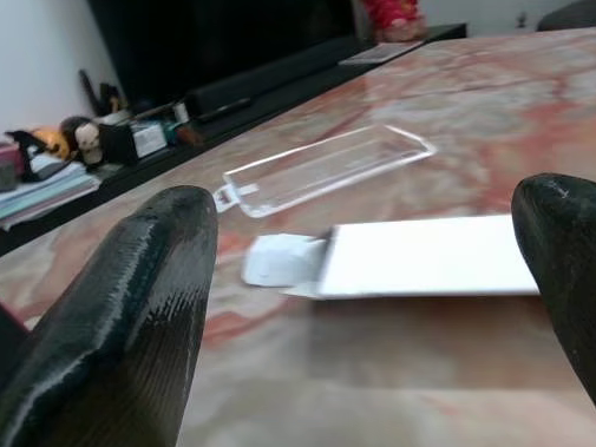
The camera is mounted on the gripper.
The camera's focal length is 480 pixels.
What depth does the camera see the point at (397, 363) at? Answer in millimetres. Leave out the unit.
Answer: 219
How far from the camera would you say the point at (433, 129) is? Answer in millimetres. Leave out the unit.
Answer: 484
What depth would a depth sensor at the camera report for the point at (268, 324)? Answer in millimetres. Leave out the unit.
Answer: 268
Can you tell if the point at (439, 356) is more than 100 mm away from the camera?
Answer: yes
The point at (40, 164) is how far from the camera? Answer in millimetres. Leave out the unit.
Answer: 1114
